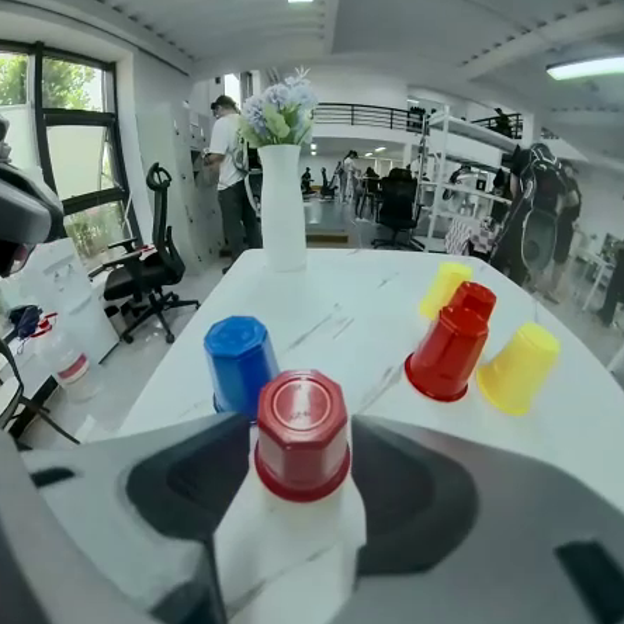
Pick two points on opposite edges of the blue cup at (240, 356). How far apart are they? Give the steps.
True size ≈ 8.6 cm
Edge pixels: (234, 317), (252, 420)
Apparent size = √((252 − 234)² + (420 − 317)²) = 105 px
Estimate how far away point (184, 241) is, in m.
2.066
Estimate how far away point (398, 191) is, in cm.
255.5
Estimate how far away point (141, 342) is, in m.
1.384
